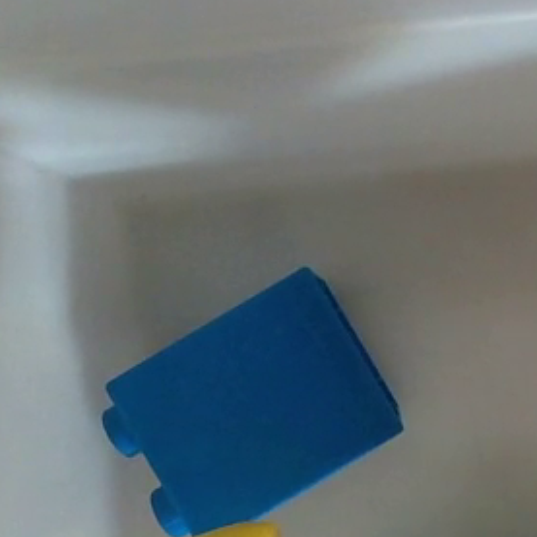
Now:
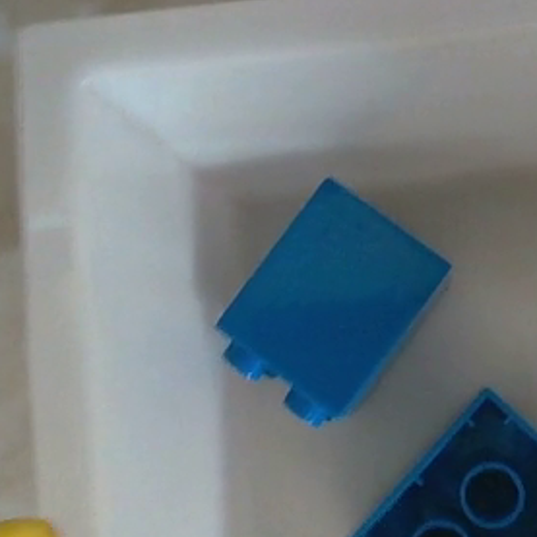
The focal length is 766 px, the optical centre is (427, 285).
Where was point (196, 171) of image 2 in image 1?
[68, 181]
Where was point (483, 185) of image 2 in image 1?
[425, 183]
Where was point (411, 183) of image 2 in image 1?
[340, 182]
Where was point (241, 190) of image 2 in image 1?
[133, 194]
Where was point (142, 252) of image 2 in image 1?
out of view
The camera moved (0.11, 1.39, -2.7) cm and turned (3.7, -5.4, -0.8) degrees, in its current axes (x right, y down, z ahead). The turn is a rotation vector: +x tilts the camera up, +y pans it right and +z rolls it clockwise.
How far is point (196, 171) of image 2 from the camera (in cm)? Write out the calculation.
Same point in image 1: (68, 181)
Lens distortion: small
Corrected for the turn = (68, 181) rotated by (-3.7, 5.4, 0.8) degrees = (156, 230)
Parallax in y = 230 − 171 = 59 px
Pixels from centre = 230 − 285 = -55 px
Depth = (focal length × move down − pixels from centre × move ahead) / parallax = (766 × 1.39 − (-55) × (-2.7)) / 59 = (1064.74 − 148.5) / 59 = 916.24 / 59 = 15.5 cm
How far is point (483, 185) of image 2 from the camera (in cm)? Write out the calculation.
Same point in image 1: (425, 183)
Lens distortion: small
Corrected for the turn = (425, 183) rotated by (-3.7, 5.4, 0.8) degrees = (498, 233)
Parallax in y = 233 − 185 = 48 px
Pixels from centre = 233 − 285 = -52 px
Depth = (focal length × move down − pixels from centre × move ahead) / parallax = (766 × 1.39 − (-52) × (-2.7)) / 48 = (1064.74 − 140.4) / 48 = 924.34 / 48 = 19.3 cm
